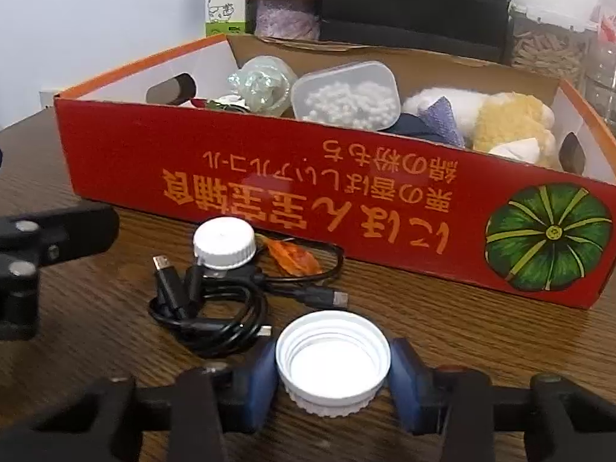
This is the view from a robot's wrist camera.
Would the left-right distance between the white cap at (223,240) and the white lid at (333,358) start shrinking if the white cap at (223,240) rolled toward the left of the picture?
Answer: no
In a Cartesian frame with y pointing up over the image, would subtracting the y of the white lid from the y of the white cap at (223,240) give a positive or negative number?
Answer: positive
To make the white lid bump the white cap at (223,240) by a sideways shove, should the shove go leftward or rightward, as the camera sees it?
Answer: leftward
